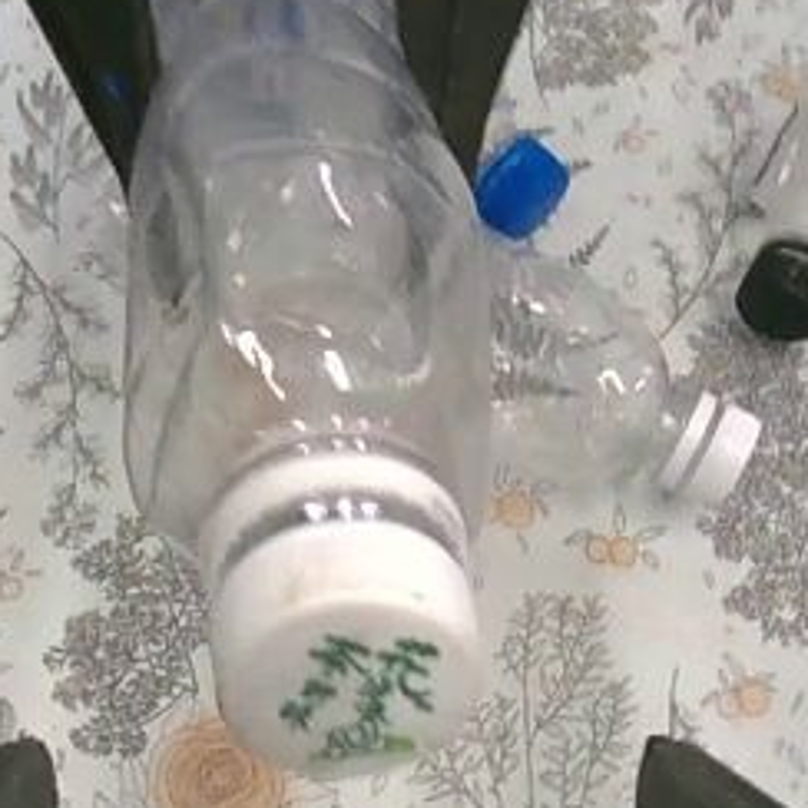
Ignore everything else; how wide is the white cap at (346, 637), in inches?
1.1 inches
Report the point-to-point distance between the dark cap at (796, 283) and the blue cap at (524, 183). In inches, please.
3.6 inches
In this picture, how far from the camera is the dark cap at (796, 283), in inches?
16.2 inches
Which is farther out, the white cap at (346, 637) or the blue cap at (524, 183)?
The blue cap
